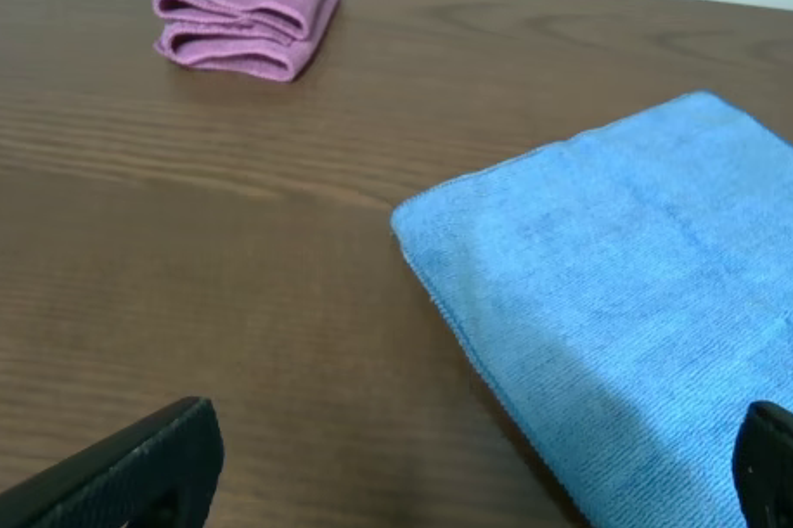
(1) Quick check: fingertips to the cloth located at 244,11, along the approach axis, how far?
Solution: 33.0 centimetres from the fingertips.
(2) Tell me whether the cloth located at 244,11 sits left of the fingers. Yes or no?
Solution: Yes
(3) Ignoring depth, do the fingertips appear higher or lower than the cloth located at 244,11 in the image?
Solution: The fingertips are lower in the image.
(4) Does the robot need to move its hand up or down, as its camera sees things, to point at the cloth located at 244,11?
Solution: Up, in the camera frame.
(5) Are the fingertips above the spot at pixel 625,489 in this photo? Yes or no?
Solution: Yes.
